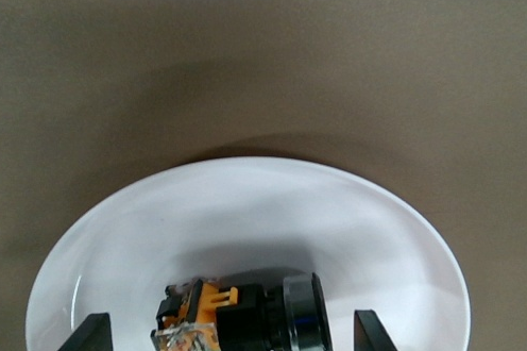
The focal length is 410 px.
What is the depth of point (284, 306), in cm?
15.9
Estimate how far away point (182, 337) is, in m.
0.15
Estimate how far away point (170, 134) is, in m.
0.15
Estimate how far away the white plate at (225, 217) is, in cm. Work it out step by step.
Real span ≈ 17.0 cm
Edges: (32, 289), (465, 289)
Span in pixels = 465 − 32 = 433 px
Distance = focal length × real span / span in pixels = 410 × 17.0 / 433 = 16.1 cm
